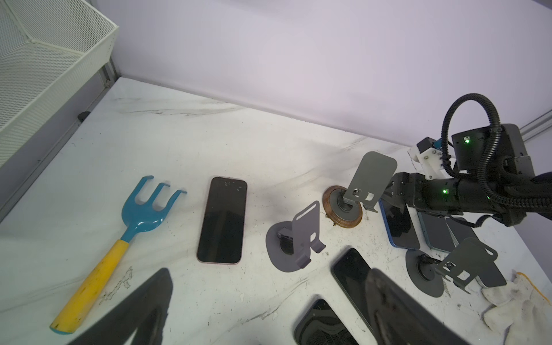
narrower than 20 cm, the pink-edged phone? Yes.
how long the pink-edged phone is? It's about 14.5 cm long.
distance camera the grey stand The camera is 35.6 cm from the grey stand.
Could you check which is nearer to the camera, the pink-edged phone or the wooden disc? Pretty sure it's the pink-edged phone.
